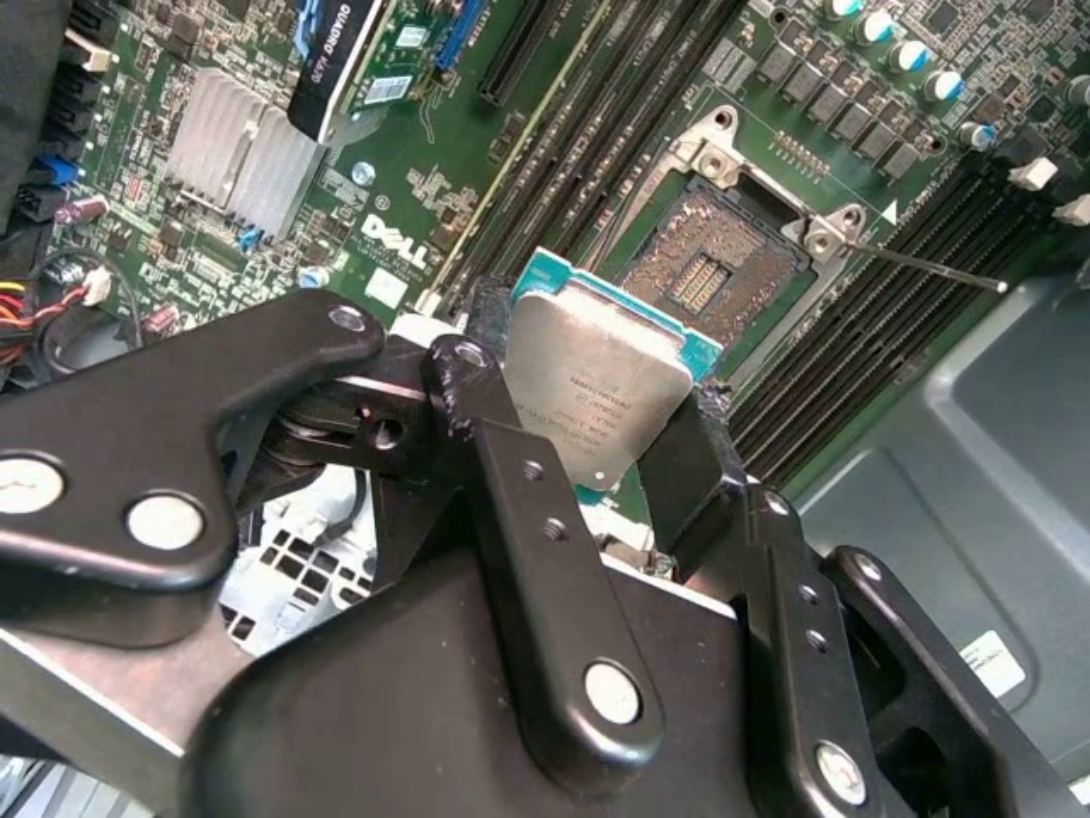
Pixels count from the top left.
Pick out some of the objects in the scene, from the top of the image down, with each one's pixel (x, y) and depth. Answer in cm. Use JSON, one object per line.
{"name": "cylindrical capacitor", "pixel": [872, 28], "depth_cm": 19.8}
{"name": "cylindrical capacitor", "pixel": [906, 57], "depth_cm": 20.0}
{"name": "black memory slot", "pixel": [513, 60], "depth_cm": 21.2}
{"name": "cylindrical capacitor", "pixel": [946, 86], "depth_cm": 20.2}
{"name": "black memory slot", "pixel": [654, 108], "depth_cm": 21.7}
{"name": "cylindrical capacitor", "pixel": [976, 137], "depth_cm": 20.9}
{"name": "silver heatsink", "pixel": [235, 152], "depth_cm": 22.8}
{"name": "green computer motherboard", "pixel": [682, 154], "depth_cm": 22.3}
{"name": "black memory slot", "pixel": [540, 162], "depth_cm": 22.8}
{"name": "cylindrical capacitor", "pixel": [84, 210], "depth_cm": 24.2}
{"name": "metal CPU socket", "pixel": [712, 263], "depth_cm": 23.9}
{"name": "cylindrical capacitor", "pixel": [310, 276], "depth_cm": 25.2}
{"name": "black memory slot", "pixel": [889, 316], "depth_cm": 24.2}
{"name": "cylindrical capacitor", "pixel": [164, 319], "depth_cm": 26.4}
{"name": "metal CPU socket", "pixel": [595, 370], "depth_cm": 14.4}

